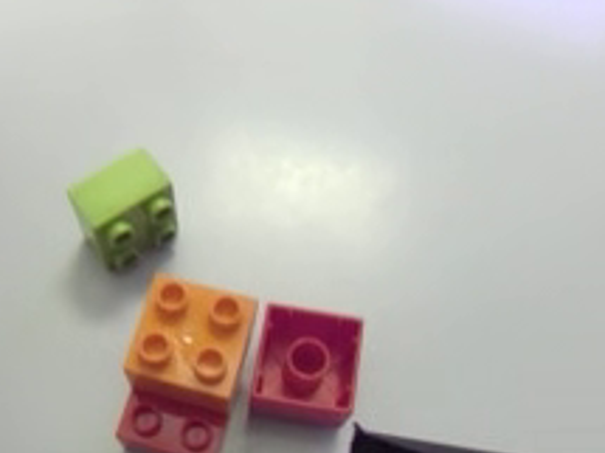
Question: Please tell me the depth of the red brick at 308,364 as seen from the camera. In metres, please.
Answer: 0.202 metres

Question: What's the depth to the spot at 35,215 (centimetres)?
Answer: 23.4 centimetres

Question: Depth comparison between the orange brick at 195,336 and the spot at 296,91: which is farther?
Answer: the spot at 296,91

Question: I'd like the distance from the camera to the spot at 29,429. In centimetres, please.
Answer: 19.2 centimetres

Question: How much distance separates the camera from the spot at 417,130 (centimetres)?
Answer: 27.4 centimetres

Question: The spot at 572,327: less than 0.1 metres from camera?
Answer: nope

